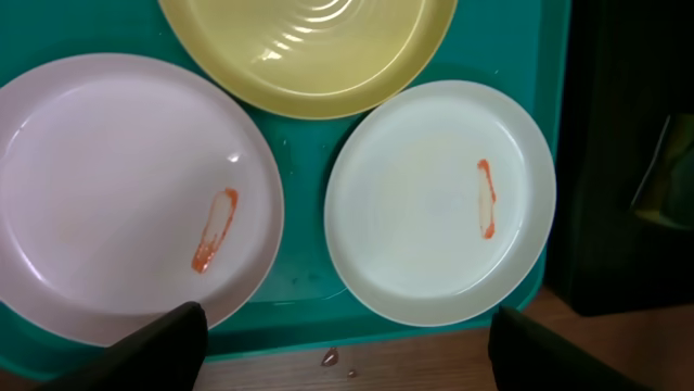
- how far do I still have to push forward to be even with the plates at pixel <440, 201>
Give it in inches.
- Approx. 7.0 inches.
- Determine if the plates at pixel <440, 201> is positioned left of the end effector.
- No
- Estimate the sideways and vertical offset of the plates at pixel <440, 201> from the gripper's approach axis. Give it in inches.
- The alignment correction needed for the plates at pixel <440, 201> in gripper coordinates is 2.9 inches right and 2.1 inches down.
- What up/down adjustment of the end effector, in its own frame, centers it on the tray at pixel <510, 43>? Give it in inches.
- It's 2.3 inches up.
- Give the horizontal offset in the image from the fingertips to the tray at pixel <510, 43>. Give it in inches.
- Roughly 4.9 inches right for the tray at pixel <510, 43>.
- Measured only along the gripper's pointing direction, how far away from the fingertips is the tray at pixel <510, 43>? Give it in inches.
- 8.8 inches forward.
